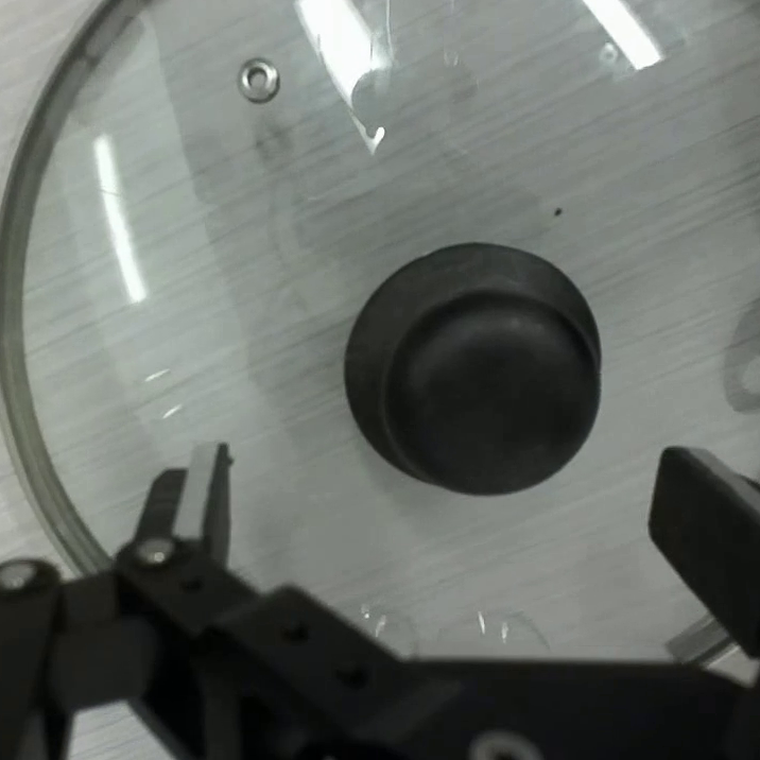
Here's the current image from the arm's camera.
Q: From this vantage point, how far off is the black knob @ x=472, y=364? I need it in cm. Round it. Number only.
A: 16
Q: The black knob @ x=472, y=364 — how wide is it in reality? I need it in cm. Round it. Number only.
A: 5
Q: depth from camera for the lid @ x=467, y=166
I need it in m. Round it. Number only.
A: 0.21
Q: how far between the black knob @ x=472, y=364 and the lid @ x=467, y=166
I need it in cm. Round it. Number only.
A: 8
